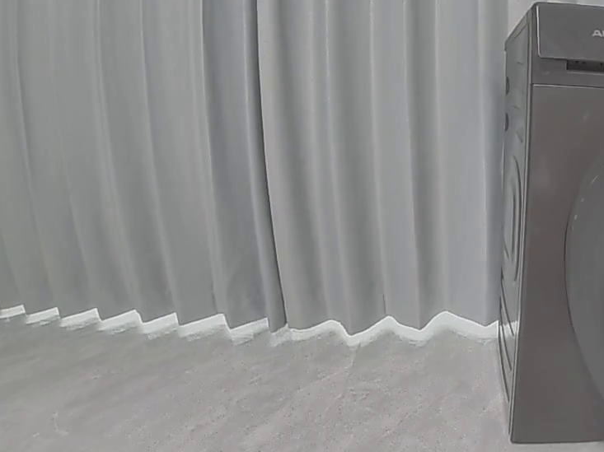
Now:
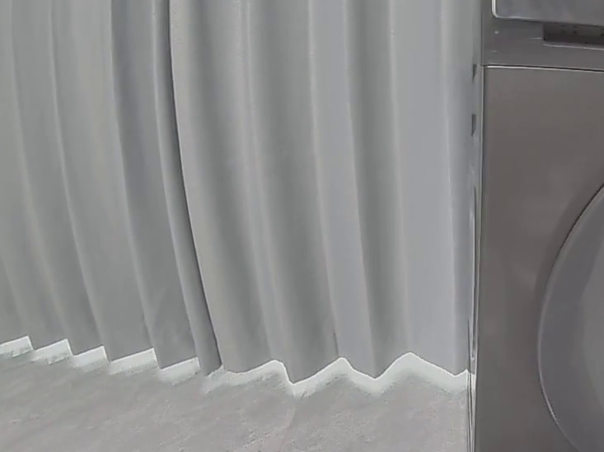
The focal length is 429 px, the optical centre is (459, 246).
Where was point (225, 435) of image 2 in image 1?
[297, 376]
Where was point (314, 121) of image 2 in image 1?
[376, 119]
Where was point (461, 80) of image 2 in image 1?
[494, 88]
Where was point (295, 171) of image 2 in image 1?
[359, 159]
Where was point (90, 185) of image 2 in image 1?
[175, 170]
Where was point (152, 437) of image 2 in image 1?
[233, 381]
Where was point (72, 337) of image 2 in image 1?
[142, 307]
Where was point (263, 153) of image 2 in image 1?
[335, 144]
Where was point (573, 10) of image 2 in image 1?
[584, 52]
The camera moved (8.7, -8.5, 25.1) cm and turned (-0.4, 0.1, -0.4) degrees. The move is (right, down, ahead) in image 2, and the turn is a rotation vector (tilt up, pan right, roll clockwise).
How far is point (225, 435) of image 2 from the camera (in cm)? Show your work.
Same point in image 1: (297, 376)
Lens distortion: too large to triangulate
Estimated depth ≈ 84.5 cm
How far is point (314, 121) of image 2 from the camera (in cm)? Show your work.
Same point in image 1: (376, 119)
Lens distortion: too large to triangulate
Estimated depth ≈ 87.2 cm
